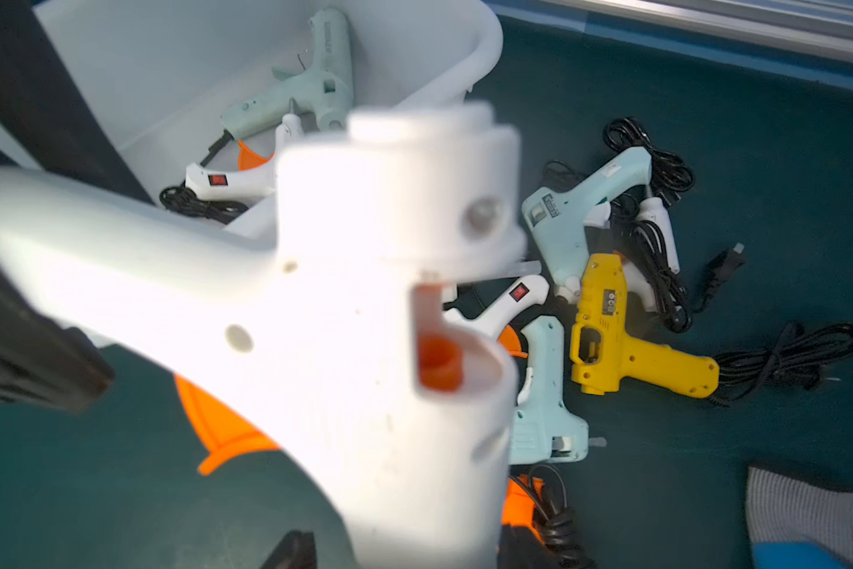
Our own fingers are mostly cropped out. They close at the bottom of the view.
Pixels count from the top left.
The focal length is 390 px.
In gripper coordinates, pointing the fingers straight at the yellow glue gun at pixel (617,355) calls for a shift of 18 cm to the right and 7 cm down.
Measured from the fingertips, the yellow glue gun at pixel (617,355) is 30 cm away.
